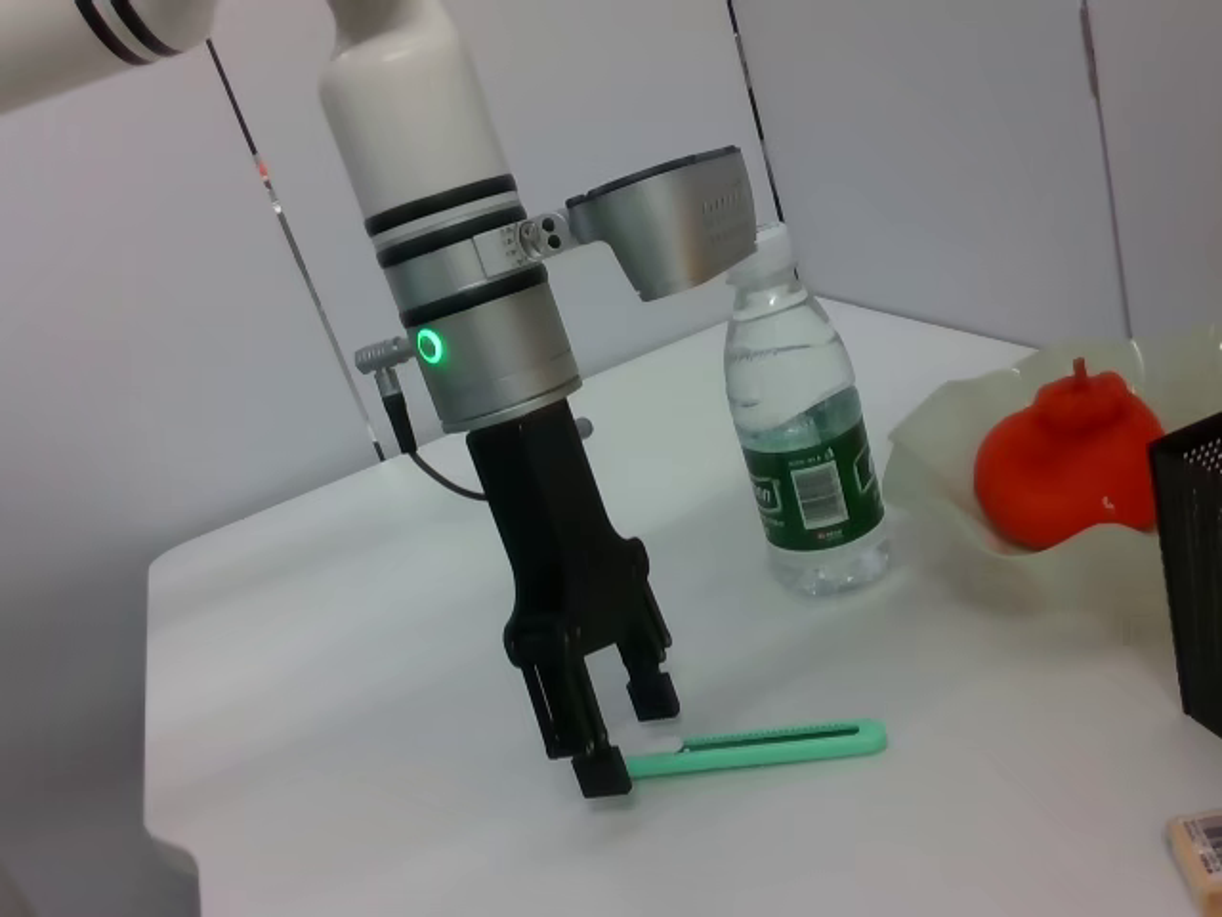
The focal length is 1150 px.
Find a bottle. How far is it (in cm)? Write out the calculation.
Location: (791, 383)
Endpoints: (736, 425), (856, 395)
Size in pixels = sqrt((856 - 736)^2 + (425 - 395)^2) = 124 px
Actual size ≈ 5.7 cm
Depth = focal length * actual size / size in pixels = 1150 * 5.7 / 124 = 52.9 cm
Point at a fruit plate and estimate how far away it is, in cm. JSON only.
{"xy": [1110, 568], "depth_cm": 46.6}
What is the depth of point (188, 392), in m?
0.910
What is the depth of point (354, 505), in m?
0.889
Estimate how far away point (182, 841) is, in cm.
53.8
